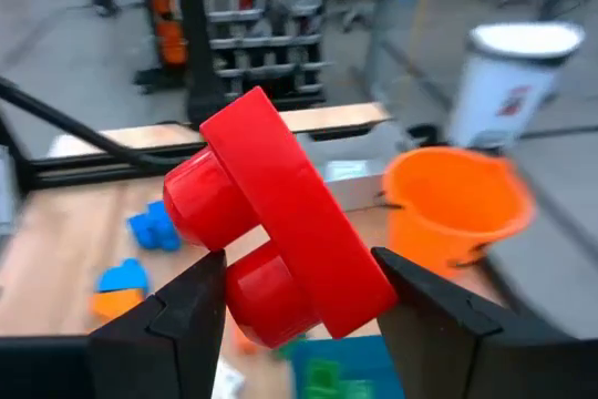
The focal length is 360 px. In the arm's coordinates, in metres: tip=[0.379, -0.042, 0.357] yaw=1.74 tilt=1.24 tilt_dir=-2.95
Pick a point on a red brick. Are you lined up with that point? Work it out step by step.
Red brick: at (278, 249)
Going straight down, the gripper lands at: (297, 262)
Gap right in the image: about -0.005 m
Gap up in the image: about -0.012 m (measured in the arm's xy plane; from this camera angle, the point appears above the landing spot)
Image right, in the arm's axes = (cos(yaw), sin(yaw)) = (cos(1.74), sin(1.74)) = (-0.168, 0.986)
Image up, in the arm's axes = (-sin(yaw), cos(yaw)) = (-0.986, -0.168)
Move = gap right * image right + gap up * image up = -0.005 * (-0.168, 0.986) + (-0.012) * (-0.986, -0.168) = (0.013, -0.003) m
Goal = tip + move = (0.379, -0.042) + (0.013, -0.003) = (0.392, -0.045) m
Distance to move = sqrt(0.013^2 + (-0.003)^2) = 0.013 m
Lined up (within 0.02 m)? 0.013 < 0.02, so yes
